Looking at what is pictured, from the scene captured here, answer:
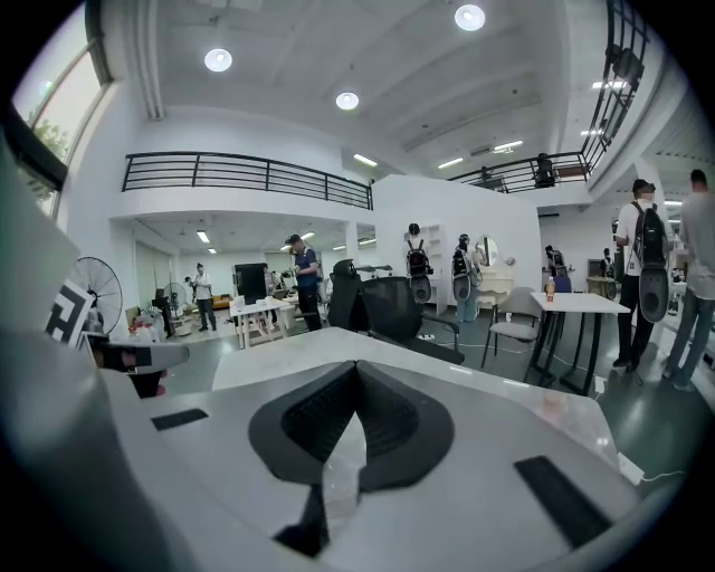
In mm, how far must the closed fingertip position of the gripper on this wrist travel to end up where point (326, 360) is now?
490

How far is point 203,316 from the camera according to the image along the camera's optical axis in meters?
3.350

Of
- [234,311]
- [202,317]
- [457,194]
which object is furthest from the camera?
[202,317]

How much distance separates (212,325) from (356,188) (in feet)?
17.507

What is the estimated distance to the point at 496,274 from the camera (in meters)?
2.400

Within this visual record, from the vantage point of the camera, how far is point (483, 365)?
4.121ft

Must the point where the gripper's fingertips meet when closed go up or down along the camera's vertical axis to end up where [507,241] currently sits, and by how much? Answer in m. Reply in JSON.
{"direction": "up", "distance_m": 0.741}

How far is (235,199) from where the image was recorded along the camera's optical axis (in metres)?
2.433

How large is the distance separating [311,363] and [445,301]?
330.7cm

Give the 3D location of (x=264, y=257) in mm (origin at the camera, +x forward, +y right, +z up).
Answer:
(6695, -4040, 1091)

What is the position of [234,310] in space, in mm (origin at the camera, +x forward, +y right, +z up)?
(1375, -1169, -257)

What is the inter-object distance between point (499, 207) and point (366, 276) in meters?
3.084

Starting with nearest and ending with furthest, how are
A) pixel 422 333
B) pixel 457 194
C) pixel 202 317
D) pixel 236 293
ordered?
pixel 236 293, pixel 422 333, pixel 457 194, pixel 202 317

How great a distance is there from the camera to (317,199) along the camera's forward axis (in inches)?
136.42

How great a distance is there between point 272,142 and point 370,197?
9.556 feet

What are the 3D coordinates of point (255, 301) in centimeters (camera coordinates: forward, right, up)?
(165.1, -110.6, -19.8)

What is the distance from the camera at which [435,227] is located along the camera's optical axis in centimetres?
312.5

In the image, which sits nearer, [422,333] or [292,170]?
[422,333]

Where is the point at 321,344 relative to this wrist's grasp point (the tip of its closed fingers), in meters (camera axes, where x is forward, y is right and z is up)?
(0.561, -0.145, -0.204)

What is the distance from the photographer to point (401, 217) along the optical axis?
12.373 ft

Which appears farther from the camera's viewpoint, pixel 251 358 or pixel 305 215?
pixel 305 215

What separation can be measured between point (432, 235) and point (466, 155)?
5.180 m

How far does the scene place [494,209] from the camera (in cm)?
233.0

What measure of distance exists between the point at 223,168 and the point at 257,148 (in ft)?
2.890

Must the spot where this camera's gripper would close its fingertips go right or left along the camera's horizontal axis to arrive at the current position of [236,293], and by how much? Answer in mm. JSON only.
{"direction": "left", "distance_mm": 1294}

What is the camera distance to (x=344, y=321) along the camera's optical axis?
4.160ft
